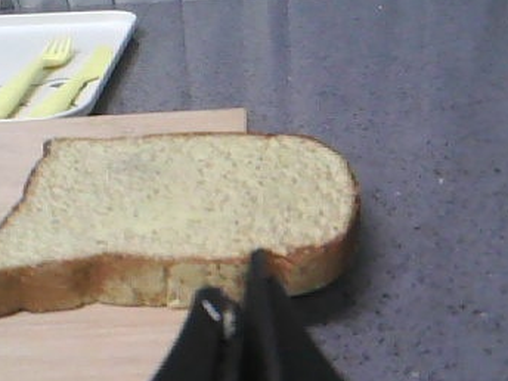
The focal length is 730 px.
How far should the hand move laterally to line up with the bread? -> Left by 3.7 cm.
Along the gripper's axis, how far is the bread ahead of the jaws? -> 15.3 cm.
